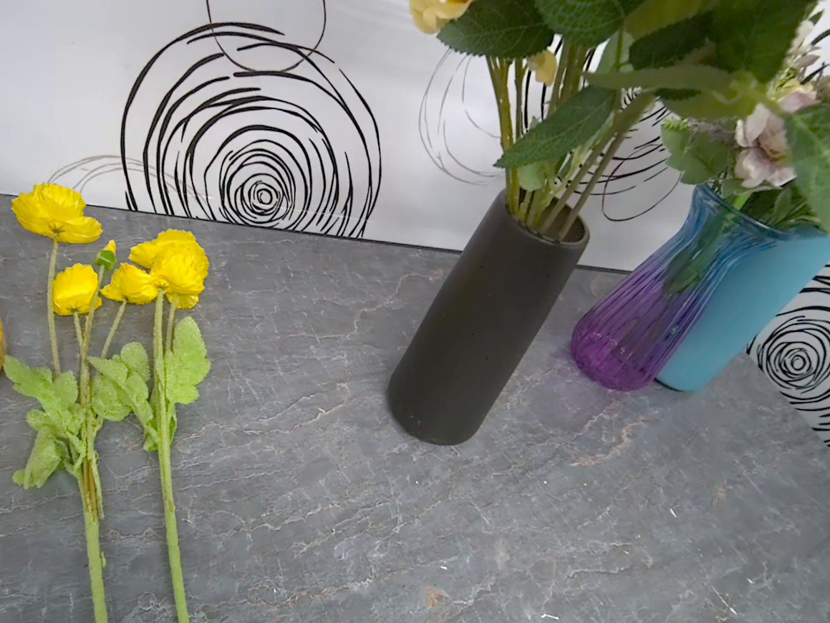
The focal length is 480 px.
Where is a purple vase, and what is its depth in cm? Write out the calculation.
Pixel: (627, 337)
Endpoints: (635, 268), (697, 319)
Span in the image = √((697 − 635)² + (319 − 268)²) = 80 px
True span ≈ 8.4 cm
Depth = focal length × true span / span in the image = 480 × 8.4 / 80 = 50.4 cm
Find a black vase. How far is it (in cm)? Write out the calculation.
Pixel: (508, 277)
Endpoints: (438, 292), (528, 346)
Span in the image = √((528 − 438)² + (346 − 292)²) = 105 px
True span ≈ 8.1 cm
Depth = focal length × true span / span in the image = 480 × 8.1 / 105 = 37.0 cm
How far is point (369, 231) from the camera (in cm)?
68.8
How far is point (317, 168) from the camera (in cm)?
61.1
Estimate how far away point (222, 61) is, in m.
0.511
